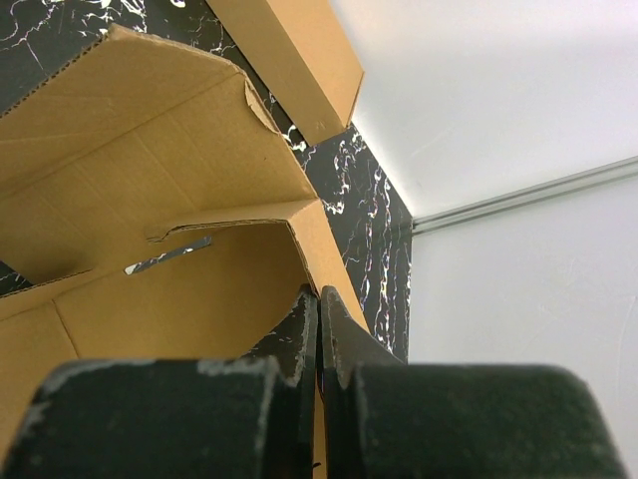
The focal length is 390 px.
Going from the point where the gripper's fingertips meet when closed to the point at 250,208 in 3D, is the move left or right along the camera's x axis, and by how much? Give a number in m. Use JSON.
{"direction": "left", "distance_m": 0.030}

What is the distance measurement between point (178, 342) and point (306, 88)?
0.368m

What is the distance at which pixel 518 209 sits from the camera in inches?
31.10

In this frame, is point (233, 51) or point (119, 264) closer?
point (119, 264)

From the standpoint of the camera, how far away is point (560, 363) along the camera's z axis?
1.873 feet

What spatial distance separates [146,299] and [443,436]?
0.214m

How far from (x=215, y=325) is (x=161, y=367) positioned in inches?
7.13

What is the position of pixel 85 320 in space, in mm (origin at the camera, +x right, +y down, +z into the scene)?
(-139, 45, 226)

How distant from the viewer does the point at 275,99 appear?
19.64 inches

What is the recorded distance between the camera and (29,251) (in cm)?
20.8

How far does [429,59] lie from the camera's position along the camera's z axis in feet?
2.051

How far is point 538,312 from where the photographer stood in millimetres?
637

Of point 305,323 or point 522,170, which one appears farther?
point 522,170

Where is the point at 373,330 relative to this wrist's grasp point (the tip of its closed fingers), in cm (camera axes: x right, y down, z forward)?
(7.5, 10.8, 42.1)

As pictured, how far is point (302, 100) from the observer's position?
49.4cm

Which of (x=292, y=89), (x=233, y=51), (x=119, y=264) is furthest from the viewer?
(x=292, y=89)

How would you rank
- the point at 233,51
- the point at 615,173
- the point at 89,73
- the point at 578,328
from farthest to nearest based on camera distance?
the point at 615,173 > the point at 578,328 > the point at 233,51 > the point at 89,73

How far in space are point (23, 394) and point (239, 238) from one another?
14.7 cm

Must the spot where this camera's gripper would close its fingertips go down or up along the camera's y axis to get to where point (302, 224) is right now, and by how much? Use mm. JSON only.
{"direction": "up", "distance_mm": 26}

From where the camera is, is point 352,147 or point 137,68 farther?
point 352,147

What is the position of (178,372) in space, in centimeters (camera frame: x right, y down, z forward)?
(-1.2, 1.1, 3.3)

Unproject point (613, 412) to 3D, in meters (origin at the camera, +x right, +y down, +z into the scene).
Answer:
(0.378, 0.219, 0.502)

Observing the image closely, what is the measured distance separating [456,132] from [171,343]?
657 mm

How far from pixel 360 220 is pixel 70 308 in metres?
0.455

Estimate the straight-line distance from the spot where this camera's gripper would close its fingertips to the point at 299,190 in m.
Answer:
0.050

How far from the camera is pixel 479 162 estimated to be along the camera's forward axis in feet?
2.495

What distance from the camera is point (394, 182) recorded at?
804 millimetres
